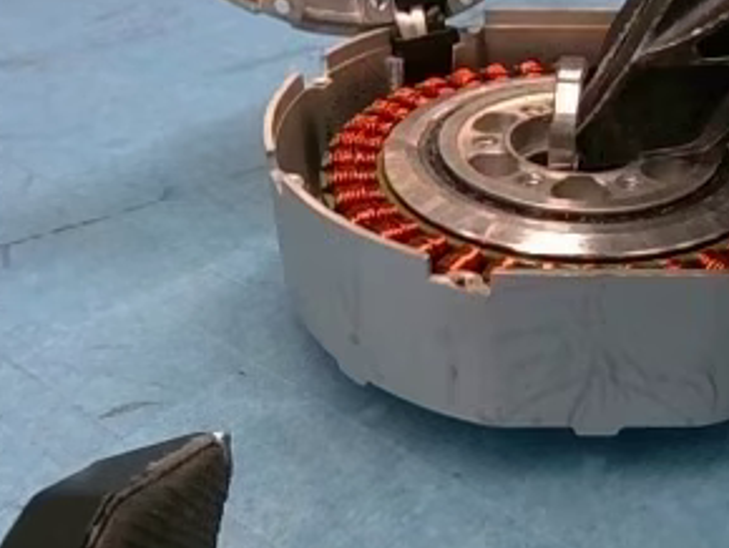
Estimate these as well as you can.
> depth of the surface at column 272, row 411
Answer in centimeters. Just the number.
14
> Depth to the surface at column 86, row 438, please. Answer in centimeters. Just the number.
14
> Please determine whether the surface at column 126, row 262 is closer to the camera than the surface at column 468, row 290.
no
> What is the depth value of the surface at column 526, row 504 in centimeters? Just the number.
12
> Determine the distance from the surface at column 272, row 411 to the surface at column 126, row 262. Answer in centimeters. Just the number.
5
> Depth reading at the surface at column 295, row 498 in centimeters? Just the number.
13
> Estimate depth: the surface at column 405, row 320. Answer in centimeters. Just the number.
12
